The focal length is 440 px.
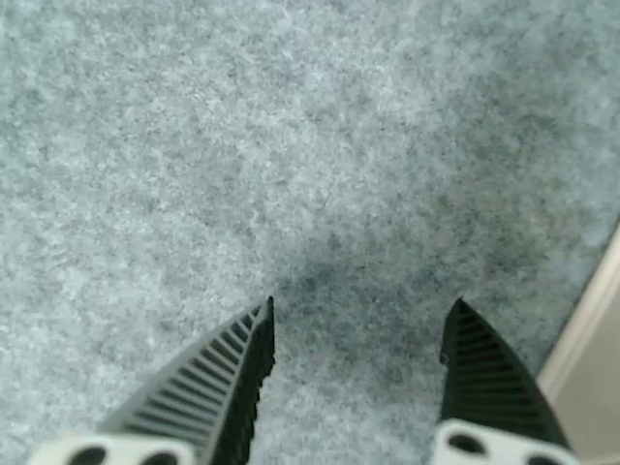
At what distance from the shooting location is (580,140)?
13.1 centimetres

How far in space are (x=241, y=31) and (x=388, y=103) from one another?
0.047 metres

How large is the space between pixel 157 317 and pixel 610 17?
6.48 inches

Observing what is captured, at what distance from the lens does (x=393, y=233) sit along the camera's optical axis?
0.139 meters

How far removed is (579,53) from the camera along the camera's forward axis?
0.410ft

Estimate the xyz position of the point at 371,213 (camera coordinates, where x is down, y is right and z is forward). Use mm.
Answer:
(-5, 22, 138)

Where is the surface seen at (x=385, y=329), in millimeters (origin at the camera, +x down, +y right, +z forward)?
(34, 28, 147)

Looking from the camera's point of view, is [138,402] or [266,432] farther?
[266,432]

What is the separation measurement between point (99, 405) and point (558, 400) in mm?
159

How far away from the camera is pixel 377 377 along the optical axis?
152 millimetres

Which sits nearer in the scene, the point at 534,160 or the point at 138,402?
the point at 138,402

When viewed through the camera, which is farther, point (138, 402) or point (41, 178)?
point (41, 178)

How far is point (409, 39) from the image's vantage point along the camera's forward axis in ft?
0.410

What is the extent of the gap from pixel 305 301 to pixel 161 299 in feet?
0.158

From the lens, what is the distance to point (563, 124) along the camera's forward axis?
130 millimetres

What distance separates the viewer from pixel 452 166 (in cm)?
13.4

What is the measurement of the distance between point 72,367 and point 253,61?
4.73 inches

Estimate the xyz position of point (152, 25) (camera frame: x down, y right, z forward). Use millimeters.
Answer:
(-58, -43, 126)

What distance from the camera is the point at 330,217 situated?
0.455 ft

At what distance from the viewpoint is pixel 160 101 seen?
5.18 inches

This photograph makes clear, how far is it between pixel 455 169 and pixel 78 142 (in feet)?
0.378
